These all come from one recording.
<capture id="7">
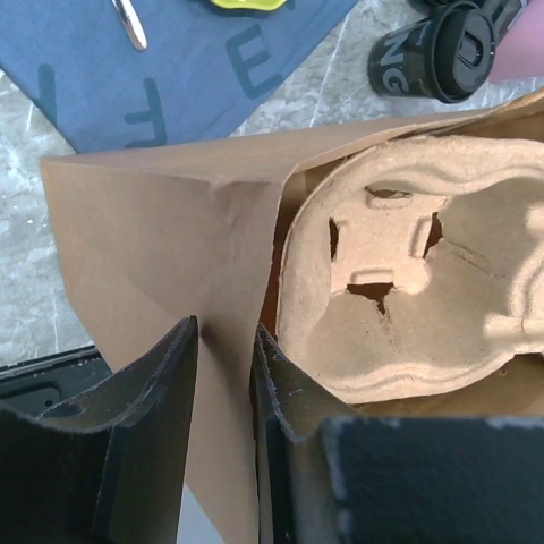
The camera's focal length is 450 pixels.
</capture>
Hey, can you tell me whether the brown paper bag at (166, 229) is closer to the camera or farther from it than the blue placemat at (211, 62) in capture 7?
Closer.
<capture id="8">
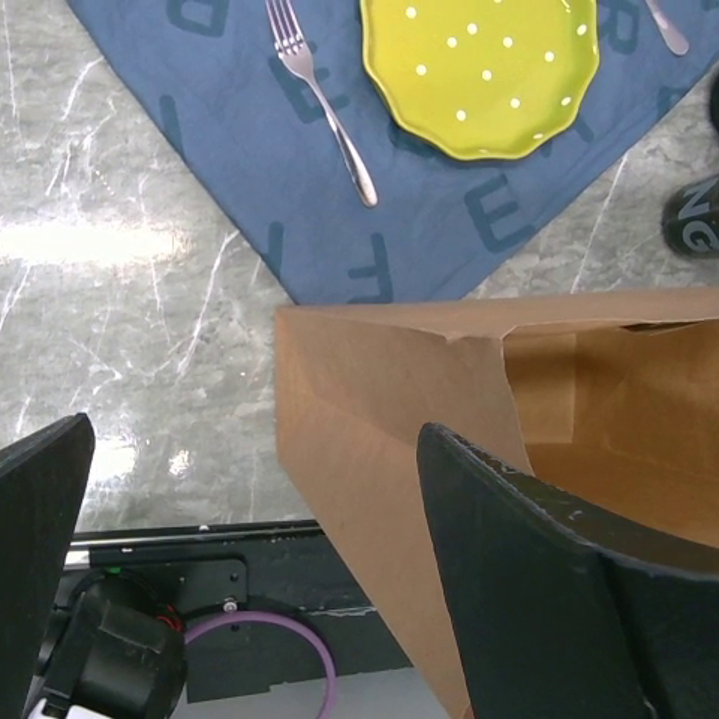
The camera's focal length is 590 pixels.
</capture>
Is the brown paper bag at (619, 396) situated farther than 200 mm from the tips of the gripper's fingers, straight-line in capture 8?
Yes.
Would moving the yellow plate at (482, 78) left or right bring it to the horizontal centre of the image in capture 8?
Left.
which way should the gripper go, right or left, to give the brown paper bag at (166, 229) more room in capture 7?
Right.
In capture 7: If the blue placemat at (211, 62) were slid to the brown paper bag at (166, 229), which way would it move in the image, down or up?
Down.
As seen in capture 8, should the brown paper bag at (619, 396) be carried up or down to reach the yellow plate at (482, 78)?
Up.
